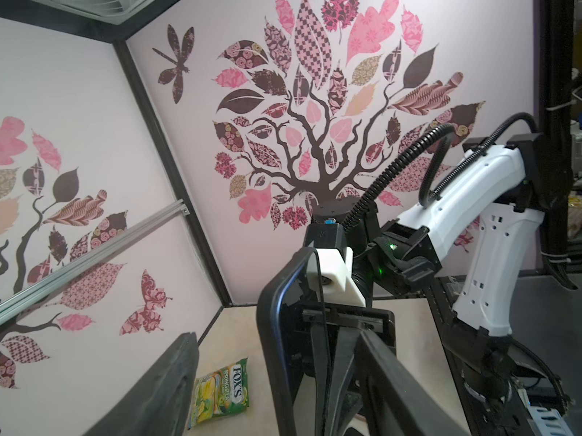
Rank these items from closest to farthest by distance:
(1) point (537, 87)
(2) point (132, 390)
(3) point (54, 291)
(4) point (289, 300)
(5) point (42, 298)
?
1. (2) point (132, 390)
2. (4) point (289, 300)
3. (5) point (42, 298)
4. (3) point (54, 291)
5. (1) point (537, 87)

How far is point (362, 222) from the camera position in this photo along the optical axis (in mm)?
283

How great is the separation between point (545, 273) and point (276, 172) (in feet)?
2.47

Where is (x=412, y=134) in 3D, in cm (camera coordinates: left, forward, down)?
(-30.9, 64.2, -20.1)

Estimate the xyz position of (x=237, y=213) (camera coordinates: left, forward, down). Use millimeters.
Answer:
(194, 868, -19)

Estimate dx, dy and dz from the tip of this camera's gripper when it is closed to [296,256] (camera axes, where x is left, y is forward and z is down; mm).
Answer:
(-11, 58, -25)

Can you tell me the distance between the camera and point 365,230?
0.956 ft

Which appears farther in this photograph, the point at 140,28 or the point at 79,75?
the point at 140,28

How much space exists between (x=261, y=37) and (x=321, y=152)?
333 mm

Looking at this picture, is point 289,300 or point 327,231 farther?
point 327,231

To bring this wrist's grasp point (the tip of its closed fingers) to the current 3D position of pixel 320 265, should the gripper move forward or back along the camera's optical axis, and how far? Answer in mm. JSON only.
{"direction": "forward", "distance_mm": 86}

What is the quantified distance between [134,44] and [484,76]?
98.2 cm

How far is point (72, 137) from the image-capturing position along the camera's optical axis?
576 millimetres

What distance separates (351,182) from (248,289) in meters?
0.57

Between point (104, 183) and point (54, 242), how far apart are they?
7.33 inches

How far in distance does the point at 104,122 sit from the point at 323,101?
2.069 feet

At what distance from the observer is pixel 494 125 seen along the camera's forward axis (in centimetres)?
59.5

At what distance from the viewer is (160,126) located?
821 millimetres

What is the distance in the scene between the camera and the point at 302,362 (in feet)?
0.45

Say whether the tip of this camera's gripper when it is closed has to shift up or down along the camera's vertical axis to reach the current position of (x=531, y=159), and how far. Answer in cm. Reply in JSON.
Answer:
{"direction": "up", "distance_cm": 12.1}

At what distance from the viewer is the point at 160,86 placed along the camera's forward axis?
2.518 ft

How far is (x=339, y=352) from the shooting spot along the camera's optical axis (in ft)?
0.67

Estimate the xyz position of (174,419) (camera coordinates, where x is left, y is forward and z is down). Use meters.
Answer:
(0.038, 0.078, 0.060)

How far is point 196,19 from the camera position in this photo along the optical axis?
26.10 inches

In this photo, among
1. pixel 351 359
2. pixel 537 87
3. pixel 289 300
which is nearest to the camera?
pixel 289 300

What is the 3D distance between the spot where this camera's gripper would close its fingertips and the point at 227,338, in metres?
0.81

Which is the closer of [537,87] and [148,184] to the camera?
[537,87]
